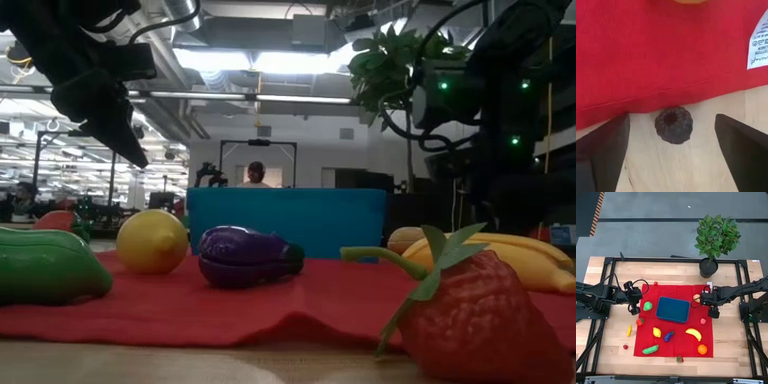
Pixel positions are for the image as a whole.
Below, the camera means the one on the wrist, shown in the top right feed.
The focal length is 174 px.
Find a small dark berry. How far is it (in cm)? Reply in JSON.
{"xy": [673, 125], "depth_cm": 10.1}
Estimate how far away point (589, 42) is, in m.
0.091
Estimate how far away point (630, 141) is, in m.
0.114
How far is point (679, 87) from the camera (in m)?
0.110
